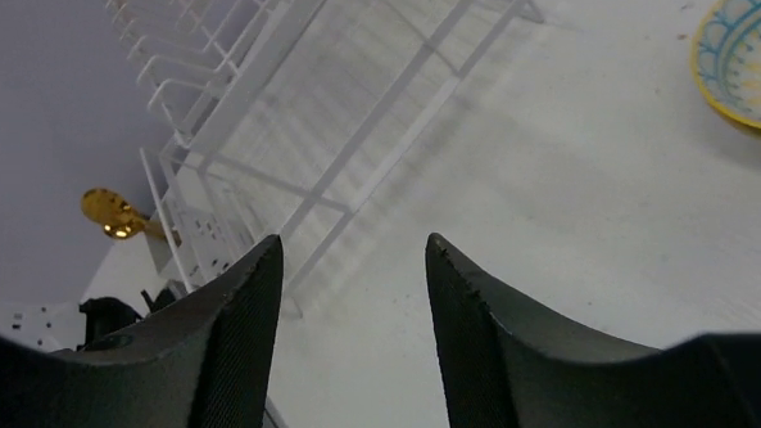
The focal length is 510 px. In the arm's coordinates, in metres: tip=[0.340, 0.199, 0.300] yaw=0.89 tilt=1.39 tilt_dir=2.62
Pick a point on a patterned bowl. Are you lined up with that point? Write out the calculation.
Patterned bowl: at (725, 59)
Going straight down, the gripper lands at: (618, 339)
Error right in the image ≈ 0.111 m
Error up in the image ≈ 0.162 m
Image right, in the arm's axes = (cos(yaw), sin(yaw)) = (cos(0.89), sin(0.89)) = (0.629, 0.777)
Image up, in the arm's axes = (-sin(yaw), cos(yaw)) = (-0.777, 0.629)
Move = error right × image right + error up × image up = 0.111 × (0.629, 0.777) + 0.162 × (-0.777, 0.629) = (-0.056, 0.188) m
Target = tip + move = (0.340, 0.199) + (-0.056, 0.188) = (0.284, 0.387) m
Length of the move = √((-0.056)² + 0.188²) = 0.196 m
Lined up (within 0.02 m)? 0.196 ≥ 0.02, so no
